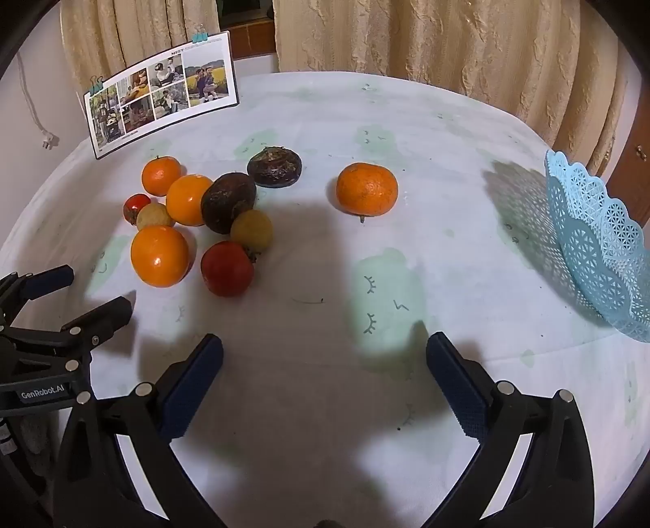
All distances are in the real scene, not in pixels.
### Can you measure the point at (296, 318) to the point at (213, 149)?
21.7 centimetres

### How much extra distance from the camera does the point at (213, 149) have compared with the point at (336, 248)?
8.6 centimetres

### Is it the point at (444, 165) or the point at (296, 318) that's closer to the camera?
The point at (296, 318)

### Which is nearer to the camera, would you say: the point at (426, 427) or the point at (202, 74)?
The point at (426, 427)

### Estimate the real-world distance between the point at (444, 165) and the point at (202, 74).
38.6 centimetres

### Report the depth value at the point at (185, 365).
7.7 centimetres

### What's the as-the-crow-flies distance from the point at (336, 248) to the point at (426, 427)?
11.0 centimetres

